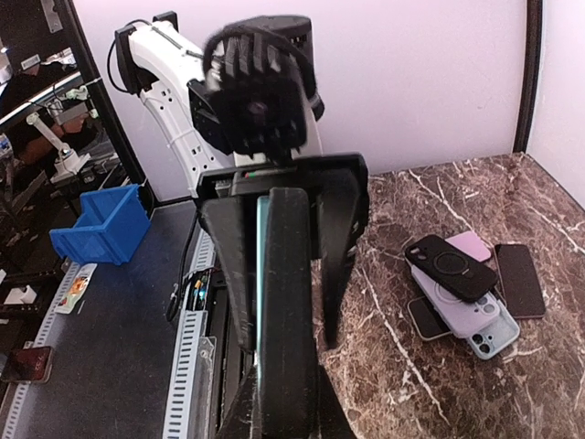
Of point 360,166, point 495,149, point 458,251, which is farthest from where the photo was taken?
point 495,149

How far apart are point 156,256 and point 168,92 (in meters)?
0.347

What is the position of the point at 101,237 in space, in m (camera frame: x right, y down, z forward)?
(-0.374, 0.035, 0.570)

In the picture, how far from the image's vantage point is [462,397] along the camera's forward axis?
304 millimetres

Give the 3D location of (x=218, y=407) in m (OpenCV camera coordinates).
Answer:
(-0.087, 0.250, 0.363)

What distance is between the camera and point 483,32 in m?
0.519

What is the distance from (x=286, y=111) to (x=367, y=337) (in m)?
0.369

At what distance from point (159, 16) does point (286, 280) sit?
0.450 metres

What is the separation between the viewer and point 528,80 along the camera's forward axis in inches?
21.99

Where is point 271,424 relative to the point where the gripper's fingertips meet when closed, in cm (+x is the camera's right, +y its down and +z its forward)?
(-0.3, -0.5, -3.1)

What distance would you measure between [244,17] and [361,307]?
0.554 metres

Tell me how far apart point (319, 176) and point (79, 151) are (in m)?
1.442

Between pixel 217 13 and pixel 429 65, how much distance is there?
456 millimetres

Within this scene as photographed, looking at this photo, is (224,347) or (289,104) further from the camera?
(224,347)

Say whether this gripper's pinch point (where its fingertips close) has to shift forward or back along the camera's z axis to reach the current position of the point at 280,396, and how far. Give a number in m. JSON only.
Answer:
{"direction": "back", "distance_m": 0.034}

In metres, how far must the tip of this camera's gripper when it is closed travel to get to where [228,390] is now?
0.345

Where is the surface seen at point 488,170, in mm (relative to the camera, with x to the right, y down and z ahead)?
(478, -117, 622)

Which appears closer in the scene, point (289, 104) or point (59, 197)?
point (289, 104)

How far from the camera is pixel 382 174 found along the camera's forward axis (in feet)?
2.248

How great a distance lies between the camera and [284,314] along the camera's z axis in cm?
6.9

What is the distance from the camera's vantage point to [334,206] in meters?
0.155

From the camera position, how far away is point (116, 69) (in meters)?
0.543

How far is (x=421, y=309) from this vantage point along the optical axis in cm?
41.0

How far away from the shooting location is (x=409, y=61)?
57.7 cm

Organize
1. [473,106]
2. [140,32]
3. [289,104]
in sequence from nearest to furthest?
[289,104] → [140,32] → [473,106]

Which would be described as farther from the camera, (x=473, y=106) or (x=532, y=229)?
(x=473, y=106)

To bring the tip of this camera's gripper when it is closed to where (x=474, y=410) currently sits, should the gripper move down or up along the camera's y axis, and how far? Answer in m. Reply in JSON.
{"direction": "down", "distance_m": 0.181}
